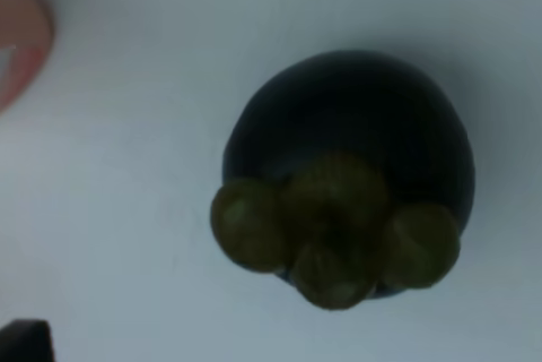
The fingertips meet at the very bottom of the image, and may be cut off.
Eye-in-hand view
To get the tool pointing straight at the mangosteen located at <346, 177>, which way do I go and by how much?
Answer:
Right by 0.2in, up by 0.7in
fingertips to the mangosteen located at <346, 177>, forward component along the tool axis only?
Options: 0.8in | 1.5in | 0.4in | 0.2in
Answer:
1.5in
